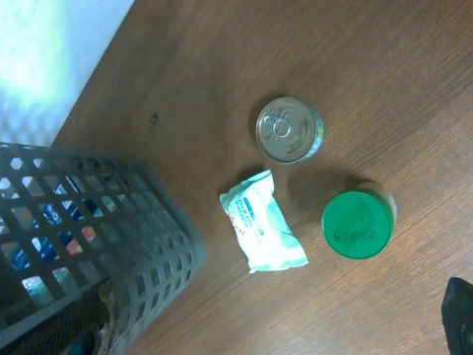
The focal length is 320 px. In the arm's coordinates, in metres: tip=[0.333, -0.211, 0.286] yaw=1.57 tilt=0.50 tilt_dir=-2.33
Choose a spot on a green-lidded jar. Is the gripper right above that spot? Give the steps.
Green-lidded jar: at (359, 220)
Going straight down, the gripper lands at: (371, 194)
Offset right in the picture ≈ -0.010 m
Offset up in the picture ≈ -0.024 m
Picture right, in the arm's axes = (cos(yaw), sin(yaw)) = (cos(1.57), sin(1.57)) = (0.001, 1.000)
Picture up, in the arm's axes = (-sin(yaw), cos(yaw)) = (-1.000, 0.001)
Move = offset right × picture right + offset up × picture up = -0.010 × (0.001, 1.000) + (-0.024) × (-1.000, 0.001) = (0.024, -0.010) m
Goal = tip + move = (0.333, -0.211) + (0.024, -0.010) = (0.357, -0.221) m
Length of the move = √(0.024² + (-0.010)²) = 0.026 m
Lined up (within 0.02 m)? 0.026 ≥ 0.02, so no
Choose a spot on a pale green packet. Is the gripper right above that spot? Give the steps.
Pale green packet: at (269, 243)
Going straight down, the gripper lands at: (371, 194)
Offset right in the picture ≈ -0.121 m
Offset up in the picture ≈ -0.071 m
Picture right, in the arm's axes = (cos(yaw), sin(yaw)) = (cos(1.57), sin(1.57)) = (0.001, 1.000)
Picture up, in the arm's axes = (-sin(yaw), cos(yaw)) = (-1.000, 0.001)
Move = offset right × picture right + offset up × picture up = -0.121 × (0.001, 1.000) + (-0.071) × (-1.000, 0.001) = (0.071, -0.121) m
Goal = tip + move = (0.333, -0.211) + (0.071, -0.121) = (0.404, -0.332) m
Length of the move = √(0.071² + (-0.121)²) = 0.140 m
Lined up (within 0.02 m)? 0.140 ≥ 0.02, so no
